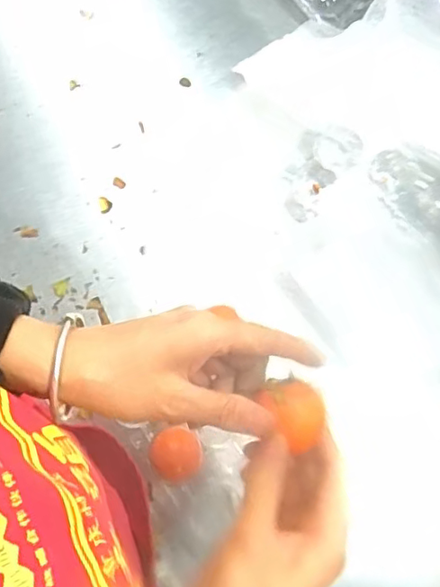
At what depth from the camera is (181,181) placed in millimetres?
578

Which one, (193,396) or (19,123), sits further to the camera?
(19,123)

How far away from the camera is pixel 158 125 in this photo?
0.590 metres

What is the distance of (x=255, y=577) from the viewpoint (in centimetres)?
33.1

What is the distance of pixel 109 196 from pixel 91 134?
0.249 feet

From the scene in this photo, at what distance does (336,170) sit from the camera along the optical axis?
0.588 metres

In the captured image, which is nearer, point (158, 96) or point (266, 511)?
point (266, 511)

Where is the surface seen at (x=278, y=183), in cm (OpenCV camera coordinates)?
(5.9, -11.2, 57.0)

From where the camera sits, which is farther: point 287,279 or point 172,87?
point 172,87

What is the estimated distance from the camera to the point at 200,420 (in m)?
0.332

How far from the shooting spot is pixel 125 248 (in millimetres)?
565

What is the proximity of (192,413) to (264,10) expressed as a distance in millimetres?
519

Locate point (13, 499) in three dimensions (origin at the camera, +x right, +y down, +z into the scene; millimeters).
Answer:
(-81, 80, 224)

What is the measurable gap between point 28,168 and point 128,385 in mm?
348

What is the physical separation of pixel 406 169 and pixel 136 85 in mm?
298

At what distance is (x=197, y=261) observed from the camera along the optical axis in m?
0.562

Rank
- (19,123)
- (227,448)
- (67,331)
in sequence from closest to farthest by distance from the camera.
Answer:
(67,331), (227,448), (19,123)

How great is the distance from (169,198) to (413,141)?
10.30 inches

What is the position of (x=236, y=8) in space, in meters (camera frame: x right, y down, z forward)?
(0.020, -0.339, 0.639)

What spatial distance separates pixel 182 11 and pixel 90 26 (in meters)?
0.109

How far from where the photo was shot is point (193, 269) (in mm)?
560

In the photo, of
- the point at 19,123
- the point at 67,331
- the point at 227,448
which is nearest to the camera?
the point at 67,331

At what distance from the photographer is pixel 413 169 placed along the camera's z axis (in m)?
0.570
